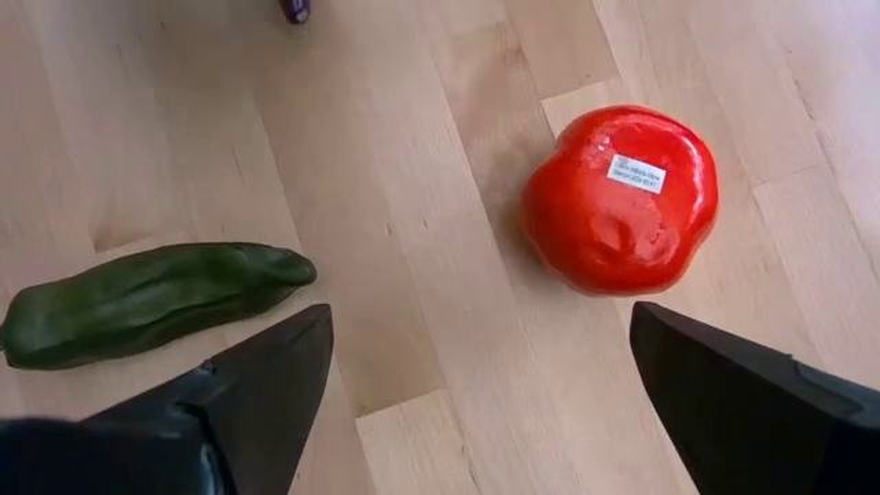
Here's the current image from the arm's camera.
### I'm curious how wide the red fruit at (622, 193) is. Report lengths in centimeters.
6.7cm

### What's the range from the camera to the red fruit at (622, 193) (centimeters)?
16.8cm

